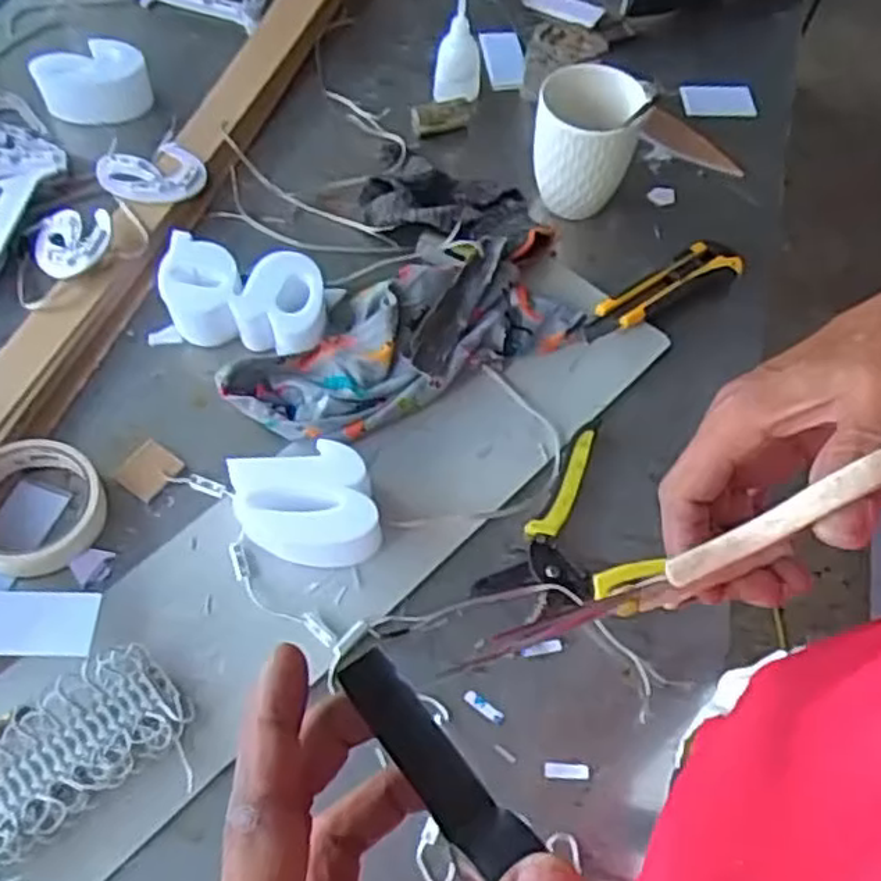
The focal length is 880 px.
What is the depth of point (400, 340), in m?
0.620
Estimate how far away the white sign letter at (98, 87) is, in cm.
77.7
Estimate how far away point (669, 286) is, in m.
0.678
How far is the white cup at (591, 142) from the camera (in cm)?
71.2
